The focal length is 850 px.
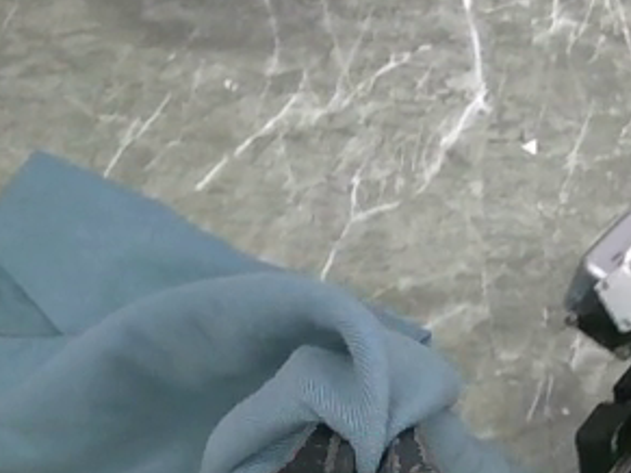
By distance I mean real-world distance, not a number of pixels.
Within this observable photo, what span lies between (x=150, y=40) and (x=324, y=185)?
0.125 m

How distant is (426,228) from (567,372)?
0.111 meters

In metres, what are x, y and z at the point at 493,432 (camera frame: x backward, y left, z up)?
(-0.432, -0.093, -0.103)

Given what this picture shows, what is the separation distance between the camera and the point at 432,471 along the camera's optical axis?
0.343ft

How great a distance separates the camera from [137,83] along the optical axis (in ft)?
1.565

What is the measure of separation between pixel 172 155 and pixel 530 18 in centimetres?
24.2

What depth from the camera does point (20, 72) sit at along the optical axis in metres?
0.469

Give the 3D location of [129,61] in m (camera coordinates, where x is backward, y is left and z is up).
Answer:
(-0.482, 0.099, 0.093)

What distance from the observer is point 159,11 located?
1.629 ft

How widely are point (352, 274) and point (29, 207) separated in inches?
6.40

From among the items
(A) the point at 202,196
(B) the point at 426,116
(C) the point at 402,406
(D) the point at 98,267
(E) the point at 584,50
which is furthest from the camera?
(E) the point at 584,50

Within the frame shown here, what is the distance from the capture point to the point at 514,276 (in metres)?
0.469

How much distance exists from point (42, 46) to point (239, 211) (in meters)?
0.137

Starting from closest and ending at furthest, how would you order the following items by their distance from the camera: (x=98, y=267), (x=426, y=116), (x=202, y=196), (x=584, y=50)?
(x=98, y=267)
(x=202, y=196)
(x=426, y=116)
(x=584, y=50)

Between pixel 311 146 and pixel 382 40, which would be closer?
pixel 311 146

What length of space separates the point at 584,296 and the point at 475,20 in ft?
0.986

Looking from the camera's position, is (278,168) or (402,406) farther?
(278,168)

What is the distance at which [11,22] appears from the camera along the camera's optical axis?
0.480m

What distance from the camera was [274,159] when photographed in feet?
1.552

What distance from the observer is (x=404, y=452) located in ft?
0.366

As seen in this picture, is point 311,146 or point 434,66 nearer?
point 311,146

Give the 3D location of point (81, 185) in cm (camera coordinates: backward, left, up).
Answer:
(-43.5, 11.4, 2.4)

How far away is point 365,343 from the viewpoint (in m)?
0.138
